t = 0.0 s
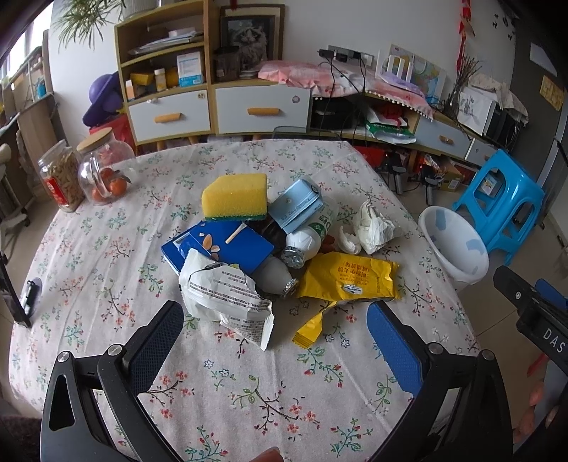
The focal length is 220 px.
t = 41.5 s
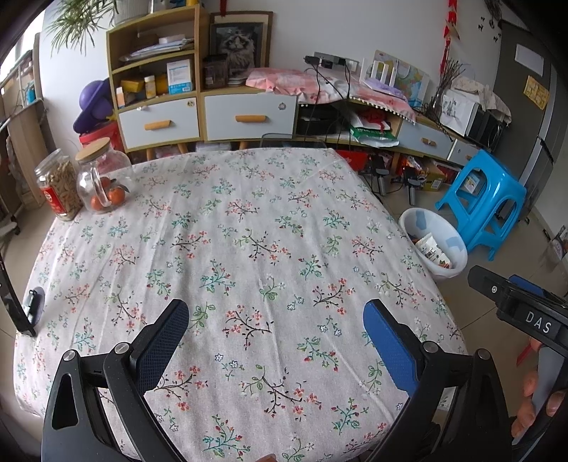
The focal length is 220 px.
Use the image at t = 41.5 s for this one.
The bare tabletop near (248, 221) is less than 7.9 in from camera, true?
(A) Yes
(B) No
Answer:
(B) No
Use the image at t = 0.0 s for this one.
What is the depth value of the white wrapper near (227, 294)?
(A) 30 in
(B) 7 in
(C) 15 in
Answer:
(B) 7 in
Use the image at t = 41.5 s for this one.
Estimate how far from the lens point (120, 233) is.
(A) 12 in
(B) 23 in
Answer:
(A) 12 in
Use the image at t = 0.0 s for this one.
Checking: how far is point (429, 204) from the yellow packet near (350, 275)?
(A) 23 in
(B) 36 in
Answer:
(B) 36 in
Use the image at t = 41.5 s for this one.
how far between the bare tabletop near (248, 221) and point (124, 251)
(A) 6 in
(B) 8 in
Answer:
(B) 8 in
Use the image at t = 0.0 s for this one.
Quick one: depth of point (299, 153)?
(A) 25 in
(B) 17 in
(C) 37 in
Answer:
(B) 17 in
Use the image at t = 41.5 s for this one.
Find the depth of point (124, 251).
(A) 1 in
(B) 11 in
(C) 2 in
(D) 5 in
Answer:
(B) 11 in
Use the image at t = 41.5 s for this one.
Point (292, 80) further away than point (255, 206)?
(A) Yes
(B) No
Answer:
(A) Yes
